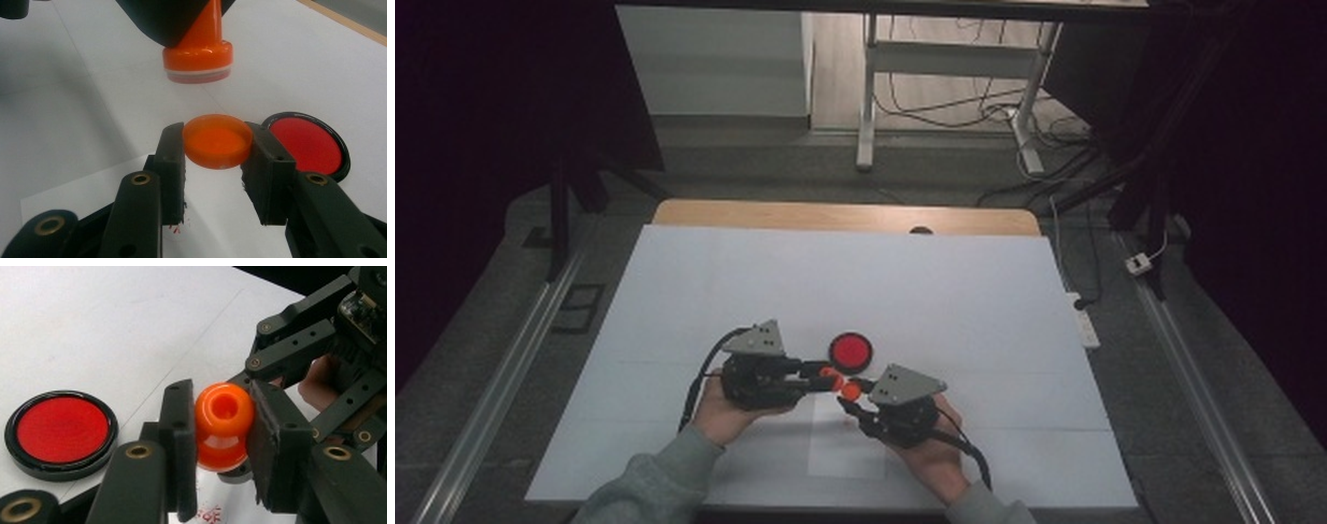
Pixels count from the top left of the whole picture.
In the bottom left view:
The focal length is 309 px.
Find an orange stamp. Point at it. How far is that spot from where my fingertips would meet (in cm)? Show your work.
Where the fingertips would meet: at (213, 423), depth ~ 10.8 cm
Orange stamp: at (223, 425), depth ~ 10.0 cm
Forward = object depth - fingertip depth = 10.0 - 10.8 = -0.8 cm
Right of the fingertips ~ 0.3 cm
Down from the fingertips ~ 0.1 cm
Total distance = sqrt(forward**2 + right**2 + down**2) = sqrt((-0.8)**2 + 0.3**2 + 0.1**2) = 0.9 cm
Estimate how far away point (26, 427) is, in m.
0.195
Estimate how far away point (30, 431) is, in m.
0.194
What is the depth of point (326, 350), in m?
0.165
